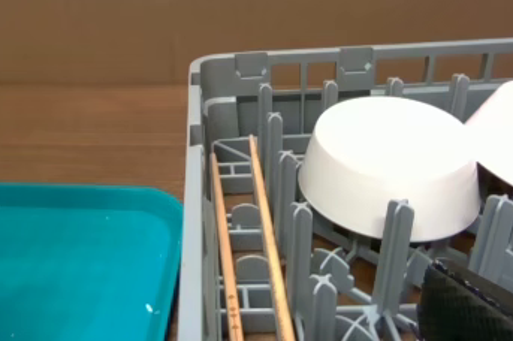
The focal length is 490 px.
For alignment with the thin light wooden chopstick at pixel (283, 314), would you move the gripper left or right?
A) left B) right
B) right
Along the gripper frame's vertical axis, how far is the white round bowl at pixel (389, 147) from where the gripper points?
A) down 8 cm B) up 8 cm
A) down 8 cm
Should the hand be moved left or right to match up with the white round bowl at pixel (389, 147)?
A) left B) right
B) right
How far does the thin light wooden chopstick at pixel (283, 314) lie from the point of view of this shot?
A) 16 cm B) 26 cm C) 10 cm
B) 26 cm
